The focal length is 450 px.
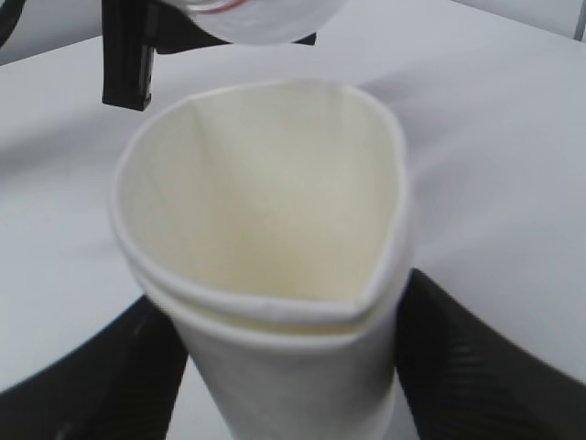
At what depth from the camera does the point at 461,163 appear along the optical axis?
0.964 ft

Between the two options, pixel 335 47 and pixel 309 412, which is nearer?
pixel 309 412

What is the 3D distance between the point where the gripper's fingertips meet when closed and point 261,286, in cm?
3.7

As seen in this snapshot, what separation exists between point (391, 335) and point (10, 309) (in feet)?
0.789

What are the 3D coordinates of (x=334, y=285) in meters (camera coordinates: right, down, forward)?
(0.014, 0.029, 0.158)

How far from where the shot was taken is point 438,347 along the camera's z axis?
90 millimetres

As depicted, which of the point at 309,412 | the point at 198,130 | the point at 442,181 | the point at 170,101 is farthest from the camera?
the point at 170,101

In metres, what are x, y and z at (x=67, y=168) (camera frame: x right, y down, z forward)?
(-0.186, -0.029, 0.370)

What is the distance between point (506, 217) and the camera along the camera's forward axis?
25.2 cm

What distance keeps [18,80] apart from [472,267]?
1.841 ft

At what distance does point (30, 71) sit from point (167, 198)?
0.564 meters

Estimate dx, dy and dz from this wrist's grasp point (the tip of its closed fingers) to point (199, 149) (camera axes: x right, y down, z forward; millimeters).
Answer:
(-26, -40, 4)

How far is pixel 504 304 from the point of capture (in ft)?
0.691

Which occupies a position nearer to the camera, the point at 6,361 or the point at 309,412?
the point at 309,412

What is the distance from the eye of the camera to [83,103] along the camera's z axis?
1.532 ft

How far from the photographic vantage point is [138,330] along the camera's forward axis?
0.286 feet

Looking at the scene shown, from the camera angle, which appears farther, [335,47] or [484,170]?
[335,47]

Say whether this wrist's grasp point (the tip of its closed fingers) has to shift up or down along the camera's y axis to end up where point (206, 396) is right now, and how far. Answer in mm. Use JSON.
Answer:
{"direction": "down", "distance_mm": 59}

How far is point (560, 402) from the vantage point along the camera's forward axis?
0.063 metres

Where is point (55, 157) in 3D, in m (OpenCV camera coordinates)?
(-0.205, -0.039, 0.387)

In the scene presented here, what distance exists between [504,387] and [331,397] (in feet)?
0.128

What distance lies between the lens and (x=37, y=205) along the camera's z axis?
1.099 ft

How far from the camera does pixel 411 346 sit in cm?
10.5

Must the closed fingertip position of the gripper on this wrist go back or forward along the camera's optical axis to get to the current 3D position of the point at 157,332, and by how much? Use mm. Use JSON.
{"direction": "back", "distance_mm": 28}

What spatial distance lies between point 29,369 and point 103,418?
0.637 ft

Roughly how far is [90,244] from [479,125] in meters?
0.279

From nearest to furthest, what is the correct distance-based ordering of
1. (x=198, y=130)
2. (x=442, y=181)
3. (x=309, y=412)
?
1. (x=309, y=412)
2. (x=198, y=130)
3. (x=442, y=181)
